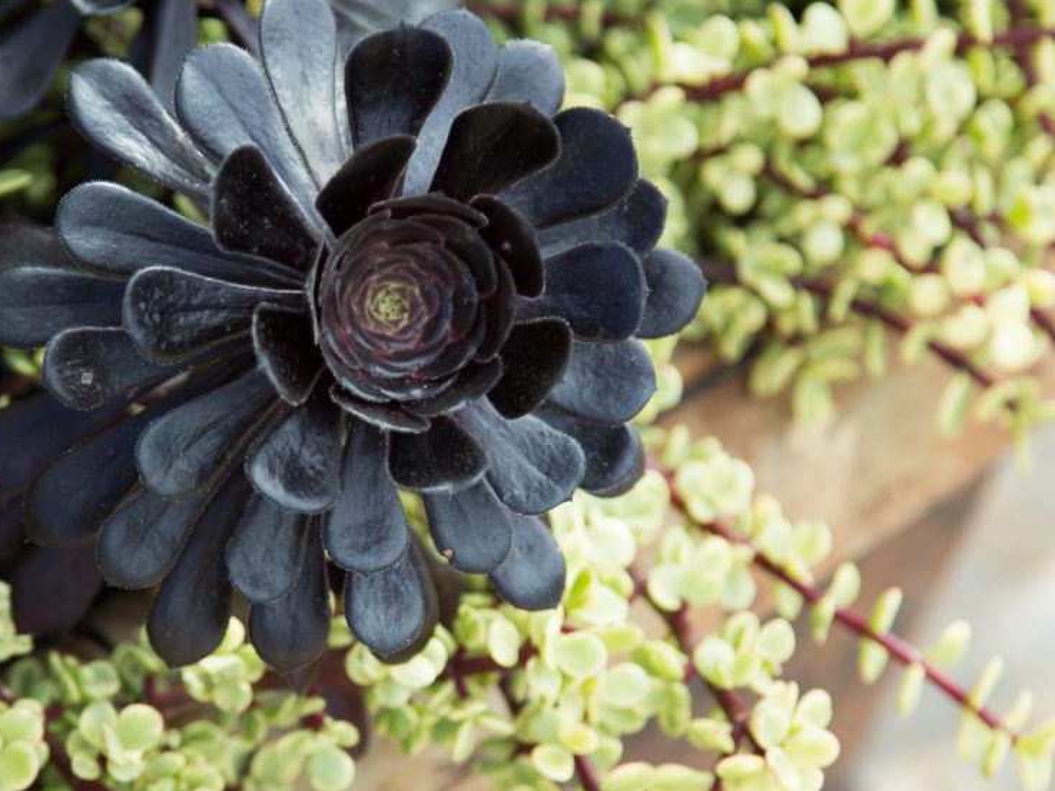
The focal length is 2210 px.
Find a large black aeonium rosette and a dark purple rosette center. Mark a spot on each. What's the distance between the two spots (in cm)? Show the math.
Large black aeonium rosette: at (339, 326), depth ≈ 47.6 cm
Dark purple rosette center: at (410, 303), depth ≈ 48.5 cm
Gap across the image ≈ 1.6 cm
Depth gap = 48.5 - 47.6 = 0.9 cm
Distance = √(gap across the image² + depth gap²) = √(1.6² + 0.9²) = 1.8 cm
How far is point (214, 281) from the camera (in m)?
0.48
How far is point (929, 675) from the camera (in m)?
0.57
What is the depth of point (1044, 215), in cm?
66.6
